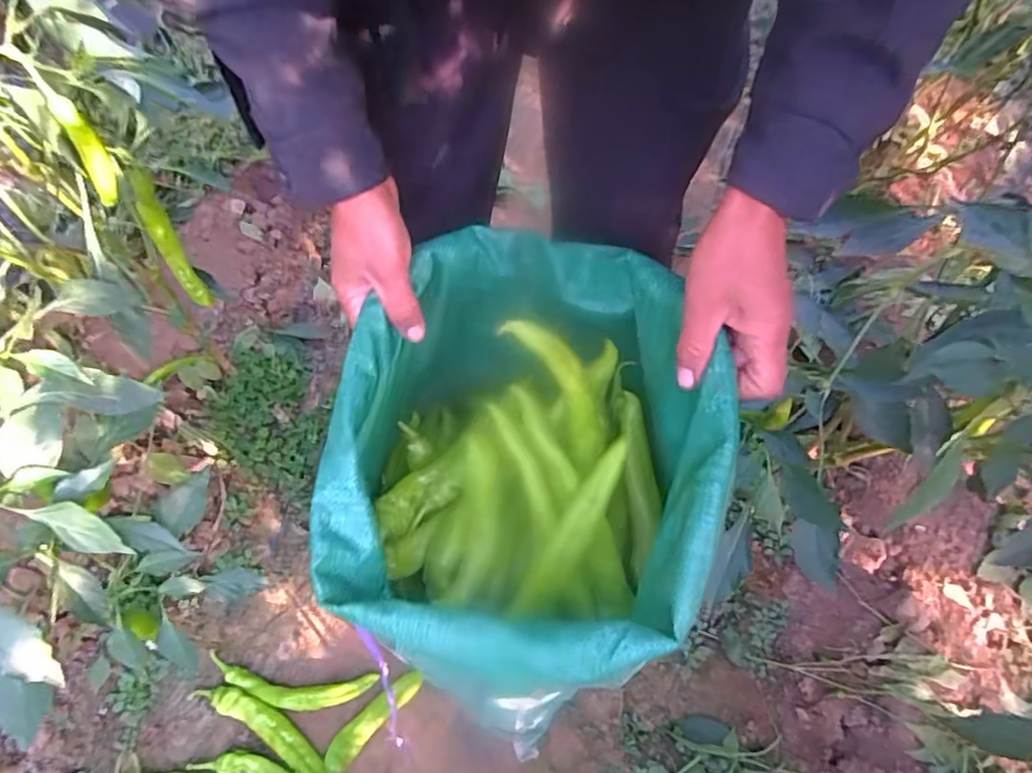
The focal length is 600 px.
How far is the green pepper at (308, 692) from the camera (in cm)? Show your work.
Endpoints: (212, 662), (379, 680)
True span ≈ 25.4 cm
Span in the image = √((379 − 212)² + (680 − 662)²) = 168 px
Distance from the camera = focal length × true span / span in the image = 600 × 25.4 / 168 = 90.7 cm
